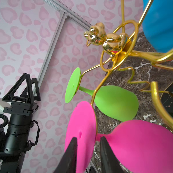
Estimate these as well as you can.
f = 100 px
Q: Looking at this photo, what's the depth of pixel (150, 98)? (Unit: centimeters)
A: 36.0
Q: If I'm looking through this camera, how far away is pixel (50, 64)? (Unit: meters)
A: 0.618
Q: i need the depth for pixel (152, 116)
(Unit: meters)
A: 0.334
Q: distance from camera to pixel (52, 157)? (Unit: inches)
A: 25.8
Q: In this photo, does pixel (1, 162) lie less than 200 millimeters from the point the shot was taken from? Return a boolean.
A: false
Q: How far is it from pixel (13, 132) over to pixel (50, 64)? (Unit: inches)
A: 17.0
